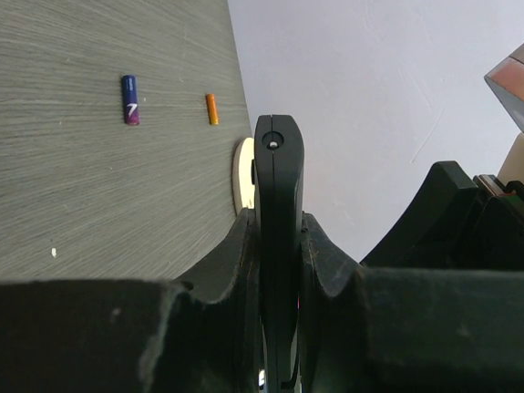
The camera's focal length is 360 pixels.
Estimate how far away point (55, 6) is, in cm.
24.4
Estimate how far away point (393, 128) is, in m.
0.714
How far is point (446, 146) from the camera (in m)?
0.704
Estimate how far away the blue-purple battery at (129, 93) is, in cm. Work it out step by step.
True size: about 4.3 cm
Endpoints: (128, 75), (132, 124)
Size in pixels = sqrt((132 - 128)^2 + (124 - 75)^2) = 49 px
Depth = focal length * true size / size in pixels = 360 * 4.3 / 49 = 31.6 cm
